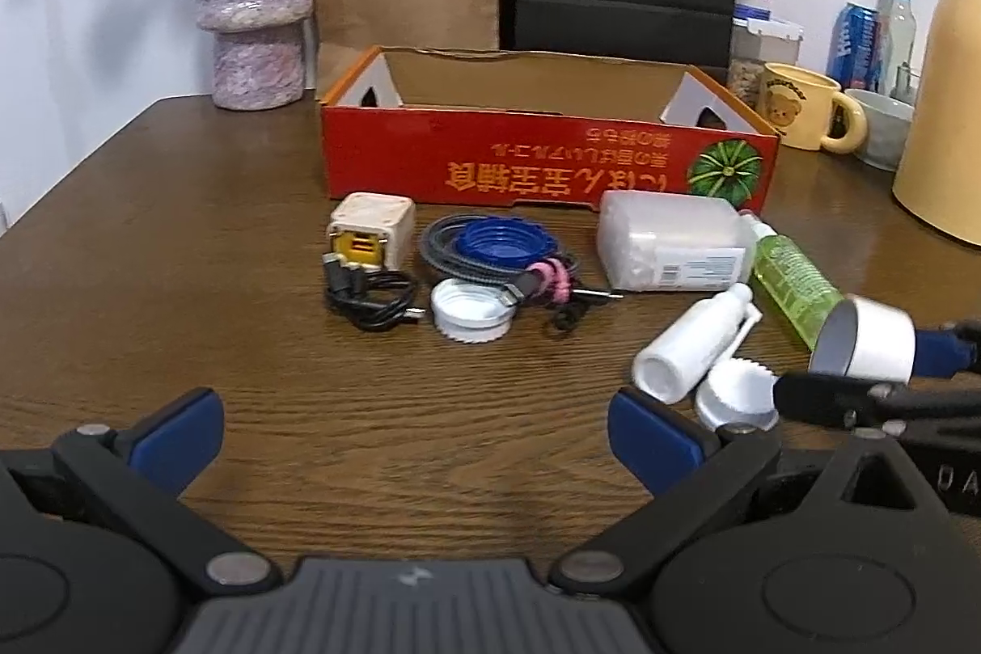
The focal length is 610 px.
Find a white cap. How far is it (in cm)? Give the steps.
Position in the image: (471, 313)
Endpoints: (430, 305), (512, 320)
Apparent size = √((512 - 430)² + (320 - 305)²) = 83 px
Actual size ≈ 4.1 cm
Depth = focal length · actual size / apparent size = 610 · 4.1 / 83 = 30.1 cm
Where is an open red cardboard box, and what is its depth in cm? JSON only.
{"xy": [543, 170], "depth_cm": 40.6}
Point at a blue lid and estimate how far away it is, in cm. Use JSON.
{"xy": [486, 244], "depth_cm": 35.0}
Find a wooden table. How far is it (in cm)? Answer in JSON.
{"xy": [179, 287], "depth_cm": 33.9}
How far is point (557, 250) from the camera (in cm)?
34.3
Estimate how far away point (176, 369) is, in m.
0.274
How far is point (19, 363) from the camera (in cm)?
27.1
